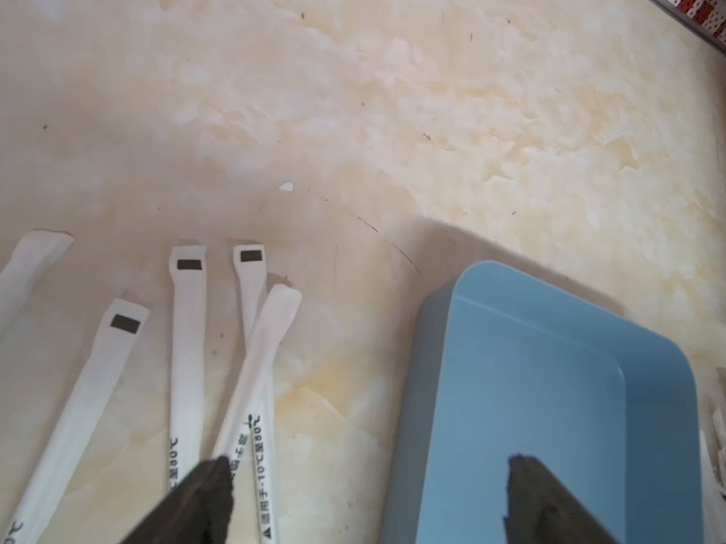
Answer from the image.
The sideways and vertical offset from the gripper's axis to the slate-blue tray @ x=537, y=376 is 10.5cm right and 8.6cm down.
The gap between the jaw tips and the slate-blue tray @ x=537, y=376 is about 18.3cm.
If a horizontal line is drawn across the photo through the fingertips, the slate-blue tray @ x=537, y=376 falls above it.
